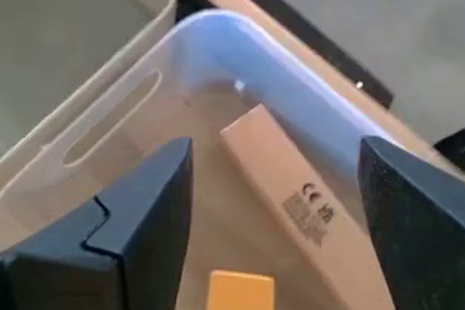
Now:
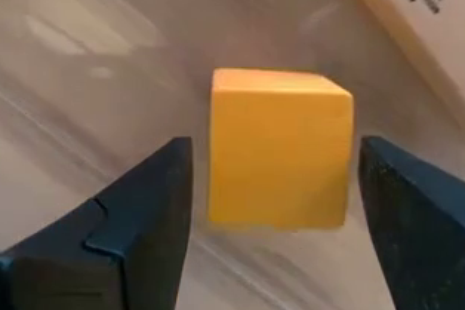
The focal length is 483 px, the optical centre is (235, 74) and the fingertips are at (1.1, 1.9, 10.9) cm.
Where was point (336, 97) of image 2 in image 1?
[266, 281]
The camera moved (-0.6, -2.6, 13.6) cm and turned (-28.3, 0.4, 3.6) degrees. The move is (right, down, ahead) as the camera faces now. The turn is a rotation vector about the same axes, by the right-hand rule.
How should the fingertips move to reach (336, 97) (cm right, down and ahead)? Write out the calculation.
Match in image 1: (266, 281)
Lens distortion: small
Corrected for the turn = (266, 281) rotated by (28.3, -0.4, -3.6) degrees = (265, 29)
Shift in x = 265 - 336 = -71 px
Pixels from centre = 265 - 235 = 30 px
Depth = (focal length · move right - pixels from centre · move ahead) / shift = (483 · (-0.6) - 30 · 13.6) / (-71) = (-289.8 - 408) / (-71) = -697.8 / (-71) = 9.8 cm
Right of the camera = (x - centre x) · depth / focal length = (336 - 235) · 9.8 / 483 = 2.0 cm
Down from the camera = (y - centre y) · depth / focal length = (97 - 74) · 9.8 / 483 = 0.5 cm
Offset = (right, down, depth) - fingertips = (2.0, 0.5, 9.8) - (1.1, 1.9, 10.9) = (0.9, -1.4, -1.1) cm
If I closed now, would that point be between the fingertips? maybe
